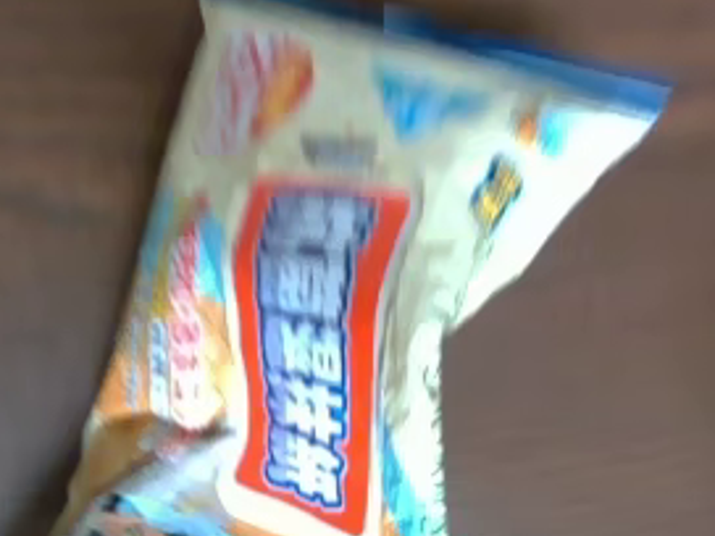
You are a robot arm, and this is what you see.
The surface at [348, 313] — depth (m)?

The camera is 0.195 meters from the surface at [348, 313].

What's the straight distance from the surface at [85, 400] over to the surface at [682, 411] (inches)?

Roughly 7.7 inches in a straight line.

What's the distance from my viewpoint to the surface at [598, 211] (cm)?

It's roughly 30.0 centimeters from the lens.

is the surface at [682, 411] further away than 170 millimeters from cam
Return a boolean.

True

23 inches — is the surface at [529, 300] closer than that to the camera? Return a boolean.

True

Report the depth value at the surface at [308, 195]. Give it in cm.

Roughly 20.7 centimeters from the viewpoint.

